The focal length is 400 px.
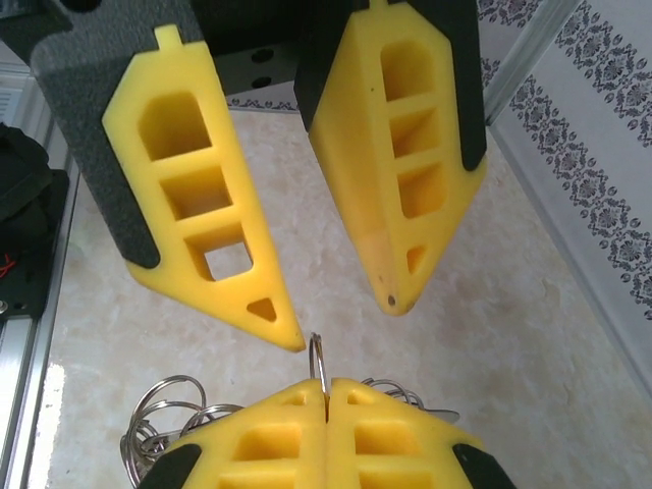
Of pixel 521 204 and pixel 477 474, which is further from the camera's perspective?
pixel 521 204

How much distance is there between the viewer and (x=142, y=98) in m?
0.066

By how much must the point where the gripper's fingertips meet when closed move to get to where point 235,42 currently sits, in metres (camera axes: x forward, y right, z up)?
(0.009, -0.024, 0.088)

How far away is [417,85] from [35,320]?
46.6 cm

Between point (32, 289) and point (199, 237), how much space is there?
0.444 meters

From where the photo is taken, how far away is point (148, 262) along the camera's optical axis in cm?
7.2

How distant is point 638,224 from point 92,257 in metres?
0.730

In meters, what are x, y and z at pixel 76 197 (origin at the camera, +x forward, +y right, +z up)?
(0.498, -0.313, 0.065)

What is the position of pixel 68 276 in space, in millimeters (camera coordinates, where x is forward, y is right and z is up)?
(440, -286, -31)

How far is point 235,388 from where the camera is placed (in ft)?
1.367

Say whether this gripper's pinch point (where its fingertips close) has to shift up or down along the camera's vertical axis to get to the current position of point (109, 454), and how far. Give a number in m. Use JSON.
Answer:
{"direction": "down", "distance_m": 0.152}

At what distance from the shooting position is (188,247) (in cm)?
7.6

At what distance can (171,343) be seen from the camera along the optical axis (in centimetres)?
42.6

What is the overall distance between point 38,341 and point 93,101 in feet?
1.426

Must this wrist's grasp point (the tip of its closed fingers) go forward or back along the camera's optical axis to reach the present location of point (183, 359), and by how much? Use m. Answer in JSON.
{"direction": "forward", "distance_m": 0.327}

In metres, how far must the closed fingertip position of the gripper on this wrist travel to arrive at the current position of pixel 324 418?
0.022

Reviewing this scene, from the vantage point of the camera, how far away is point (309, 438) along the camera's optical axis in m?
0.065

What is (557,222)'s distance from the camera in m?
0.690

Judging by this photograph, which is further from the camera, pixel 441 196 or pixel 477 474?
pixel 441 196

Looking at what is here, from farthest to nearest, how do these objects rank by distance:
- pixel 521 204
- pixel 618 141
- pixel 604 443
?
pixel 521 204 → pixel 618 141 → pixel 604 443

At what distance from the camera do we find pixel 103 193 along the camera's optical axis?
68mm

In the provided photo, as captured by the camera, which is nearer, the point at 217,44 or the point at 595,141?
the point at 217,44

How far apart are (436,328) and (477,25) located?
47.3cm

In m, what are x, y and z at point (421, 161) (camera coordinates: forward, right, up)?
(0.083, 0.020, 0.018)

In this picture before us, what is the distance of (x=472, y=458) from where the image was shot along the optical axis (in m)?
0.059

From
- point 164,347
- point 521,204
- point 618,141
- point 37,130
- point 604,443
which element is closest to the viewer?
point 164,347

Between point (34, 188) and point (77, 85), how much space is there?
386 mm
